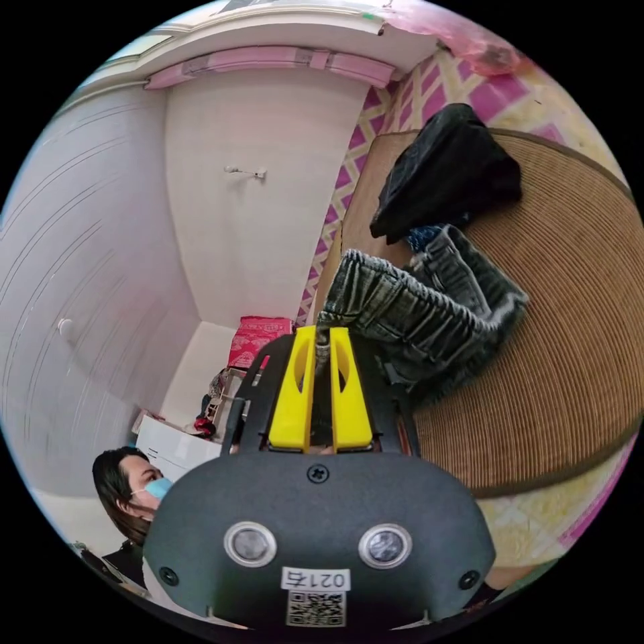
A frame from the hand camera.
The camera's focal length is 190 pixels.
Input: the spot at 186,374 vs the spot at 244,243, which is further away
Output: the spot at 186,374
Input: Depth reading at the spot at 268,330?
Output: 12.9 ft
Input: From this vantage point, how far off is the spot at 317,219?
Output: 7.5 ft
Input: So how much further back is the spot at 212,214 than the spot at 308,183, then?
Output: 1.0 ft
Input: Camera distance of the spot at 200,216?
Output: 7.3 ft
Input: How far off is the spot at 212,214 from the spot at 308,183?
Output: 4.9 ft
